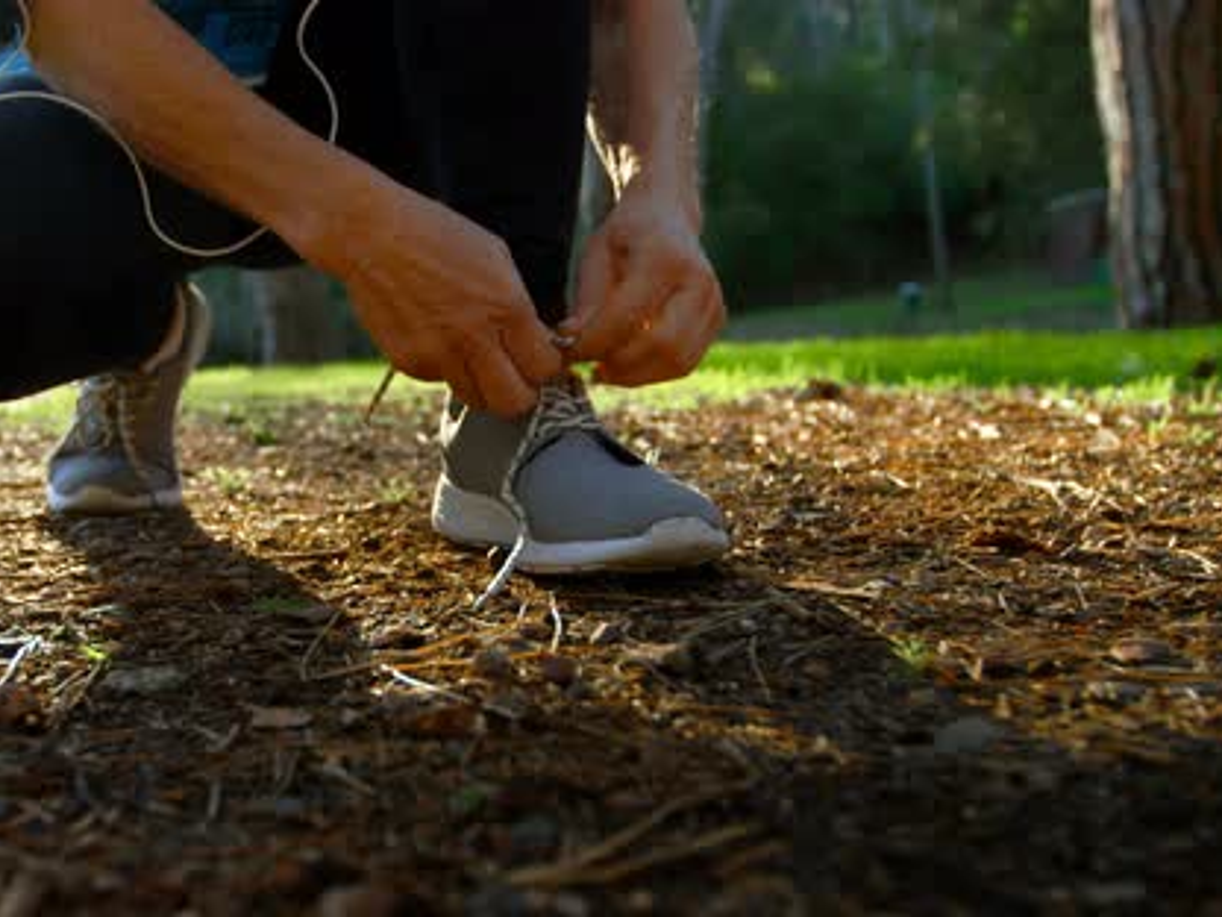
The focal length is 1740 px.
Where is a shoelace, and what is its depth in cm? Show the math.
Pixel: (539, 430)
Edge pixels: (471, 606), (568, 339)
Apparent size = sqrt((568 - 471)^2 + (606 - 339)^2) = 284 px
Actual size: about 24.2 cm
Depth = focal length * actual size / apparent size = 1740 * 24.2 / 284 = 148.3 cm
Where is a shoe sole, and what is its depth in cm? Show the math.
Pixel: (574, 554)
Edge pixels: (433, 521), (724, 554)
Apparent size = sqrt((724 - 433)^2 + (554 - 521)^2) = 293 px
Actual size: about 23.5 cm
Depth = focal length * actual size / apparent size = 1740 * 23.5 / 293 = 139.6 cm
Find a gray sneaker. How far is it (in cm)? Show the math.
Pixel: (568, 492)
Edge pixels: (445, 454), (727, 542)
Apparent size = sqrt((727 - 445)^2 + (542 - 454)^2) = 295 px
Actual size: about 24.4 cm
Depth = focal length * actual size / apparent size = 1740 * 24.4 / 295 = 143.9 cm
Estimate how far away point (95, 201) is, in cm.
153.8
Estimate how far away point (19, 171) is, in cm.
151.5
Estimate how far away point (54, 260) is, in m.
1.541
